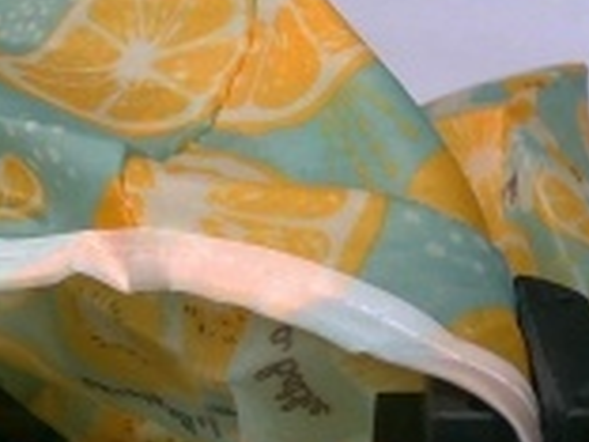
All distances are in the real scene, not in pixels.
Operator: Could you work out the distance between the spot at pixel (534, 103) and the spot at pixel (530, 319)?
Robot: 0.148 m
Operator: The spot at pixel (534, 103): more than 0.3 m from the lens or not?
Robot: nope
Operator: farther from camera: the spot at pixel (530, 319) than the spot at pixel (69, 402)?
Robot: nope
Operator: What's the z-distance of the spot at pixel (564, 255) from the camera?
Robot: 0.186 m
